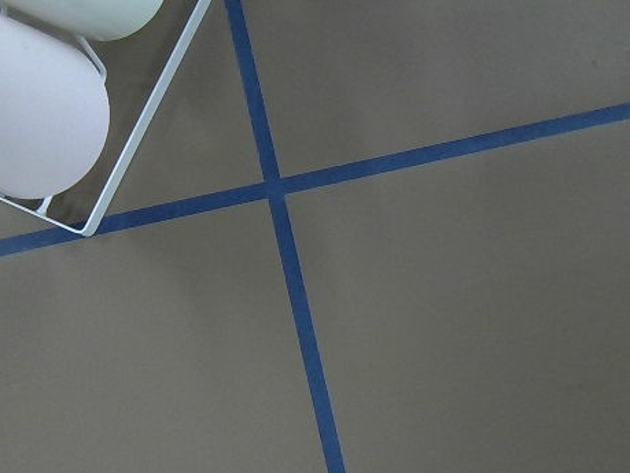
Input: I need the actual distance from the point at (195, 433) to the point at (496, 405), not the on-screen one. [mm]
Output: 175 millimeters
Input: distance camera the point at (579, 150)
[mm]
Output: 383 millimeters
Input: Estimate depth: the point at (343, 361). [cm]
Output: 36.8 centimeters
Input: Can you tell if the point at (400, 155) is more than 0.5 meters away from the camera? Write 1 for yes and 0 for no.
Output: 0
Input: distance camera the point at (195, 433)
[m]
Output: 0.363 meters
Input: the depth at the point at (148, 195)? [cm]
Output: 38.2 centimeters
